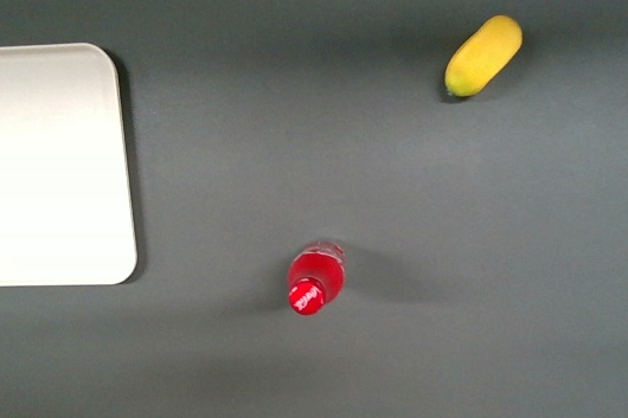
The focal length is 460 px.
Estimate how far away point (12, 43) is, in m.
0.501
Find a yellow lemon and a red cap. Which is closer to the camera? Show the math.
Yellow lemon: at (493, 45), depth ≈ 43.0 cm
Red cap: at (307, 294), depth ≈ 35.0 cm
Depths: 35.0 < 43.0
Answer: red cap
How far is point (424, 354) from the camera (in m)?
0.543
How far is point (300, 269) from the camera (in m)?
0.384
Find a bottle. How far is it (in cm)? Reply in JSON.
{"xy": [316, 270], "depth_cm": 37.7}
